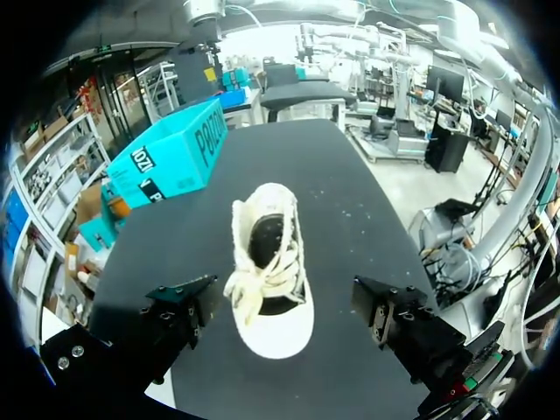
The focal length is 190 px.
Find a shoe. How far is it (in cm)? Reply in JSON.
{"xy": [267, 289], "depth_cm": 17.0}
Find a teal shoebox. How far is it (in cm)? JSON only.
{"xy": [170, 161], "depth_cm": 35.2}
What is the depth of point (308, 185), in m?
0.388
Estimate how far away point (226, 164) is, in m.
0.495
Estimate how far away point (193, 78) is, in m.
1.191
